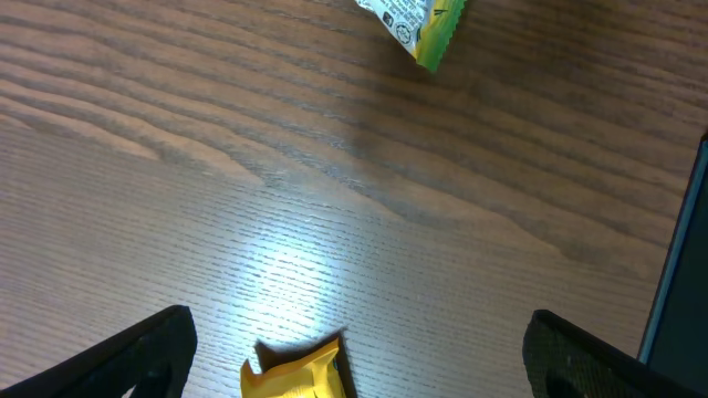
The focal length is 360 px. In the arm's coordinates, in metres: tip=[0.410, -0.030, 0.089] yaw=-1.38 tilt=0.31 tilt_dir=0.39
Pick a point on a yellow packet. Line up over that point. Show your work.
Yellow packet: pixel (305, 377)
Spot straight below the gripper: (366, 234)
Error right in the picture ≈ -0.030 m
Error up in the picture ≈ -0.074 m
Picture right, in the arm's axes = (cos(yaw), sin(yaw)) = (cos(-1.38), sin(-1.38)) = (0.190, -0.982)
Picture up, in the arm's axes = (-sin(yaw), cos(yaw)) = (0.982, 0.190)
Move = error right × picture right + error up × picture up = -0.030 × (0.190, -0.982) + (-0.074) × (0.982, 0.190) = (-0.078, 0.015) m
New position = tip + move = (0.410, -0.030) + (-0.078, 0.015) = (0.332, -0.015) m
Distance to move = √((-0.078)² + 0.015²) = 0.079 m
Lined up before the move (within 0.02 m)? 0.079 ≥ 0.02, so no
